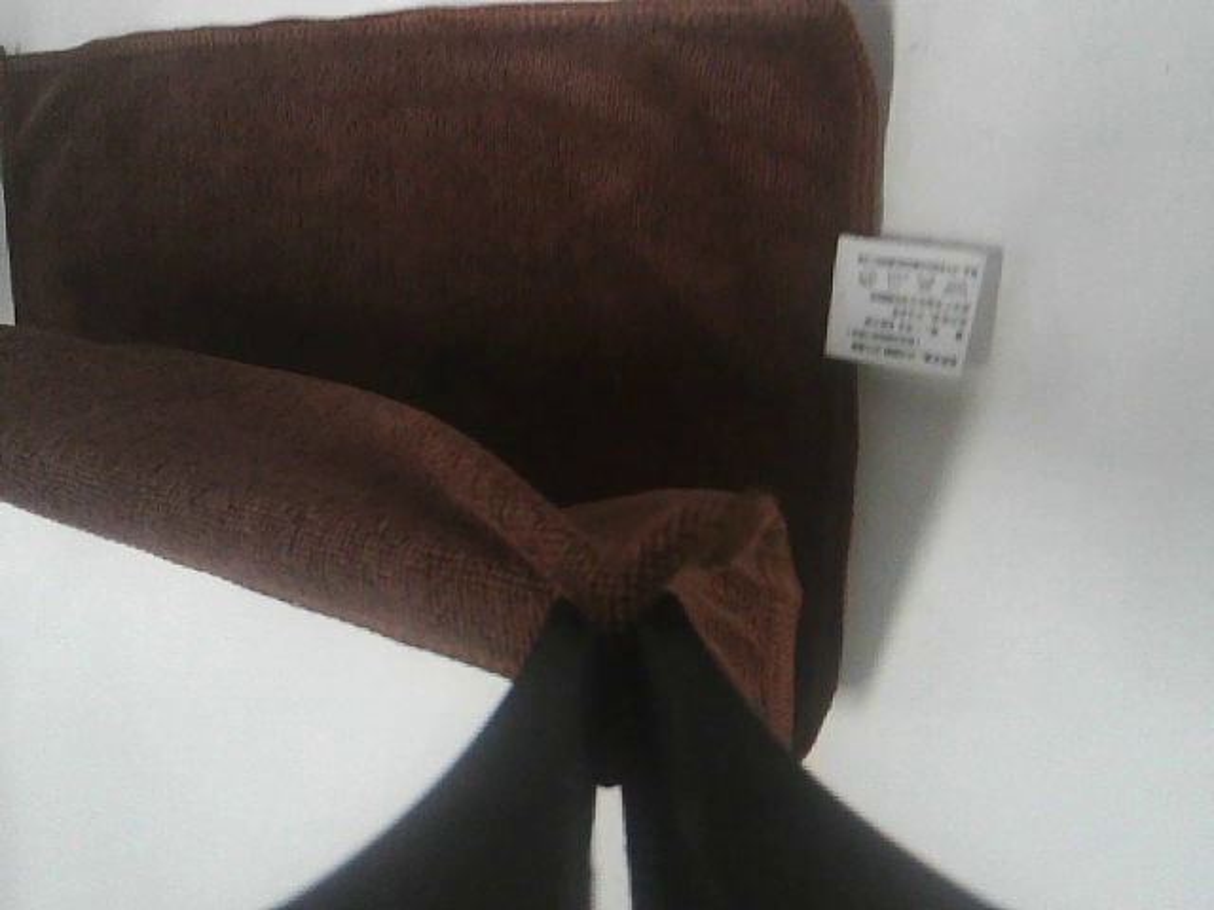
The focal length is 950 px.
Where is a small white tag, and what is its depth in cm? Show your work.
Position in the image: (911, 302)
Edge pixels: (832, 293), (992, 314)
Size in pixels = √((992 - 832)² + (314 - 293)²) = 161 px
True size ≈ 3.3 cm
Distance from the camera = focal length · true size / size in pixels = 950 · 3.3 / 161 = 19.5 cm
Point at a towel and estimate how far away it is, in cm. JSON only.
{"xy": [456, 249], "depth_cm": 25.1}
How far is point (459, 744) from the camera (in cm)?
28.4
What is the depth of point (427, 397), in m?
0.261
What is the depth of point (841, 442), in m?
0.216
